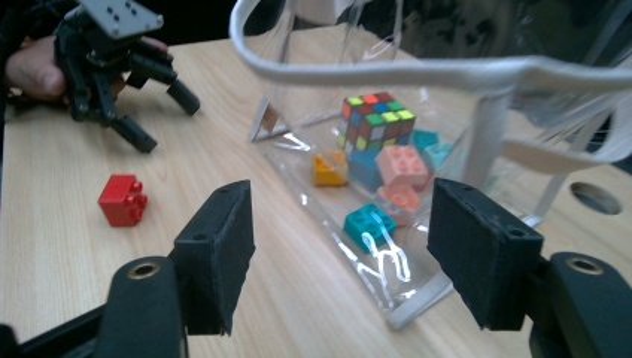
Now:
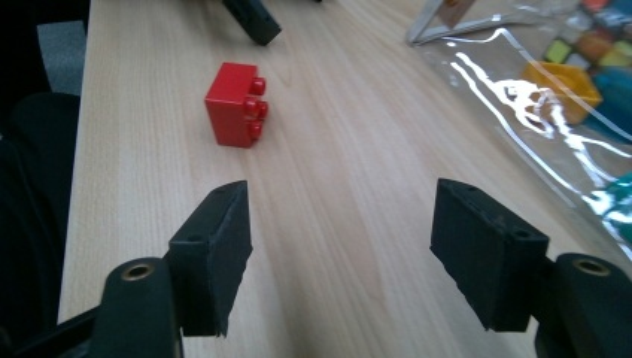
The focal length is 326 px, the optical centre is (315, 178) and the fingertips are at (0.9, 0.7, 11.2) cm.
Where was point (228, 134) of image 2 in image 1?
[118, 220]
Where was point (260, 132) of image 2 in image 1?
[141, 215]
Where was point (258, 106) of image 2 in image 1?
[136, 200]
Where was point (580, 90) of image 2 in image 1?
[340, 165]
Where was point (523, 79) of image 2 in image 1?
[313, 160]
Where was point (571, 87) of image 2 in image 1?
[336, 164]
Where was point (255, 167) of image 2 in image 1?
[138, 238]
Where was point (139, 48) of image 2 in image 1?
[48, 164]
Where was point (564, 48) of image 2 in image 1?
[343, 138]
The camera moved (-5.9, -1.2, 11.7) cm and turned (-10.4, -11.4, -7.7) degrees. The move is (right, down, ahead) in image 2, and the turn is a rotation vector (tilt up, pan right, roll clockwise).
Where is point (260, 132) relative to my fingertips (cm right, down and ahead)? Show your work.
Match in image 1: (141, 215)
Lens distortion: small
Corrected for the turn = (141, 215) rotated by (10.4, 11.4, 7.7) degrees = (218, 137)
Disparity in x = 218 - 260 = -42 px
Pixels from centre = 218 - 315 = -97 px
Depth = (focal length · move right - pixels from centre · move ahead) / disparity = (326 · (-5.9) - (-97) · 11.7) / (-42) = (-1923.4 - (-1134.9)) / (-42) = -788.5 / (-42) = 18.8 cm
Right of the camera = (x - centre x) · depth / focal length = (260 - 315) · 18.8 / 326 = -3.2 cm
Down from the camera = (y - centre y) · depth / focal length = (132 - 178) · 18.8 / 326 = -2.7 cm
Offset = (right, down, depth) - fingertips = (-3.2, -2.7, 18.8) - (0.9, 0.7, 11.2) = (-4.1, -3.4, 7.6) cm
Between the fingers? no
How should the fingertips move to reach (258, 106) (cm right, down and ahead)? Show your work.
Match in image 1: (136, 200)
Lens distortion: small
Corrected for the turn = (136, 200) rotated by (10.4, 11.4, 7.7) degrees = (214, 123)
Disparity in x = 214 - 258 = -44 px
Pixels from centre = 214 - 315 = -101 px
Depth = (focal length · move right - pixels from centre · move ahead) / disparity = (326 · (-5.9) - (-101) · 11.7) / (-44) = (-1923.4 - (-1181.7)) / (-44) = -741.7 / (-44) = 16.9 cm
Right of the camera = (x - centre x) · depth / focal length = (258 - 315) · 16.9 / 326 = -3.0 cm
Down from the camera = (y - centre y) · depth / focal length = (106 - 178) · 16.9 / 326 = -3.7 cm
Offset = (right, down, depth) - fingertips = (-3.0, -3.7, 16.9) - (0.9, 0.7, 11.2) = (-3.9, -4.4, 5.7) cm
Between the fingers? no
